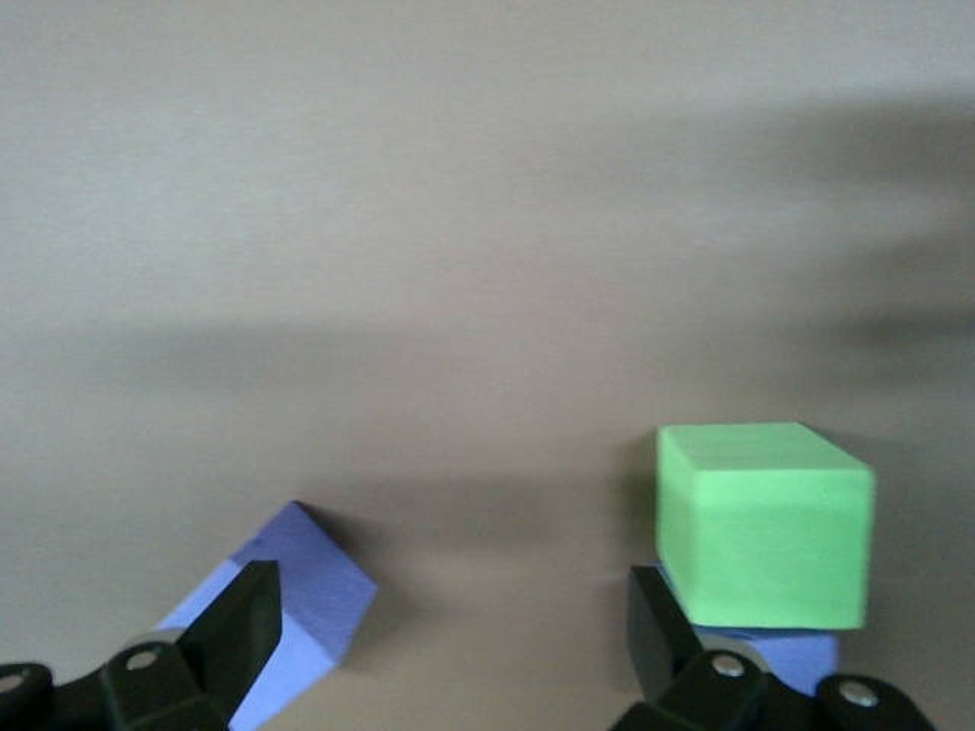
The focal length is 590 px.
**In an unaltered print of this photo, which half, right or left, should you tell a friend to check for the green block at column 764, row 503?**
right

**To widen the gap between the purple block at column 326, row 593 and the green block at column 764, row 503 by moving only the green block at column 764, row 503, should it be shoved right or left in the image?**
right

